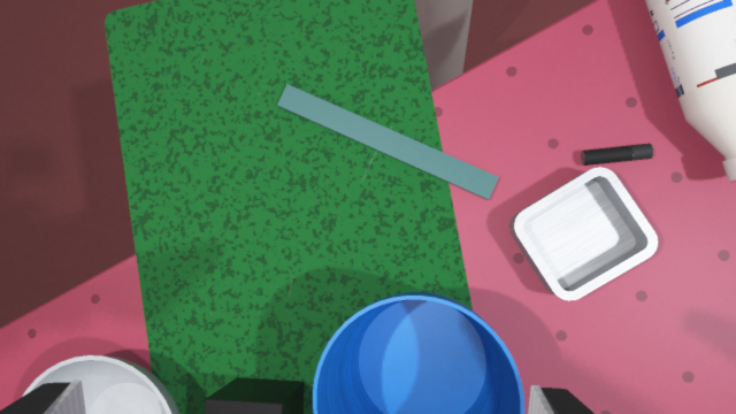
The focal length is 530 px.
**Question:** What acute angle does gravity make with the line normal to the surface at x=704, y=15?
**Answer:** 27 degrees

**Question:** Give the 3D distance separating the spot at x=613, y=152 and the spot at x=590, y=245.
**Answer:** 0.06 m

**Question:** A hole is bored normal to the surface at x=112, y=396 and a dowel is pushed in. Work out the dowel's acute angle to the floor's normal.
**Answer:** 5 degrees

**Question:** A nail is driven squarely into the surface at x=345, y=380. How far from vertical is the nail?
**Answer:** 82 degrees

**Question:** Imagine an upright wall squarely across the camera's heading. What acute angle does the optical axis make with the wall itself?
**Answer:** 8 degrees

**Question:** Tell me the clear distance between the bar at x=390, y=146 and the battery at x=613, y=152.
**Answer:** 0.06 m

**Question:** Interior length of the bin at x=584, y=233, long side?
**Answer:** 0.06 m

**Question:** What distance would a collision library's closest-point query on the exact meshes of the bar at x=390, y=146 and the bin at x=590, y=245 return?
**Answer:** 0.02 m

